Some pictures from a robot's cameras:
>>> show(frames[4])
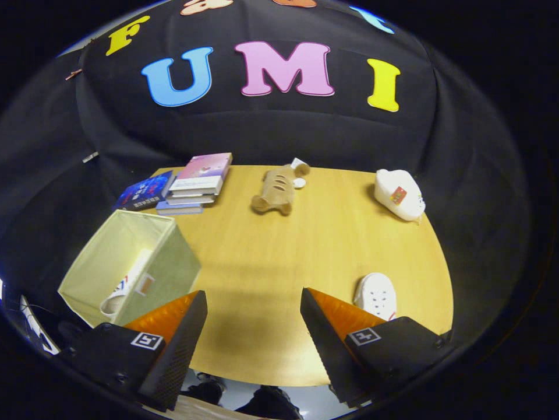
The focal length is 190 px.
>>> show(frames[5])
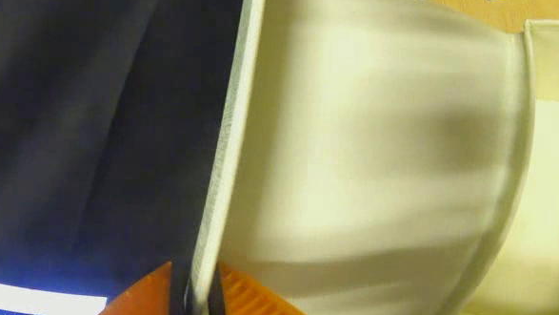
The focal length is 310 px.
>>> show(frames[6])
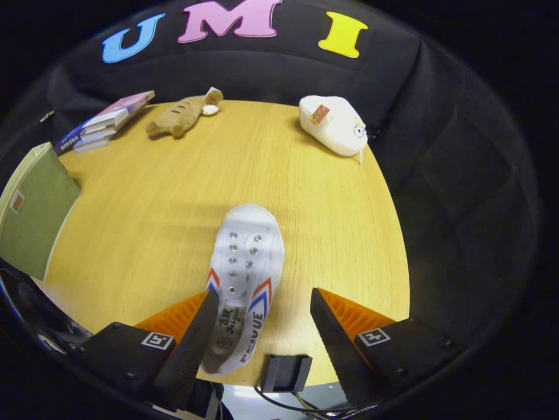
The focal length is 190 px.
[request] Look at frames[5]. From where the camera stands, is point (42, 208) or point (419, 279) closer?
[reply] point (419, 279)
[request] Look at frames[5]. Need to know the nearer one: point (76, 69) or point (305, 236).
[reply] point (305, 236)
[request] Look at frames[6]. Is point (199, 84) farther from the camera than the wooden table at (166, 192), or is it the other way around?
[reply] point (199, 84)
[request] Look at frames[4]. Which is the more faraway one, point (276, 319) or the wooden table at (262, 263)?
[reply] the wooden table at (262, 263)
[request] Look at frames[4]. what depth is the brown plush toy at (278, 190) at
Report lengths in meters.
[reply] 0.544 metres
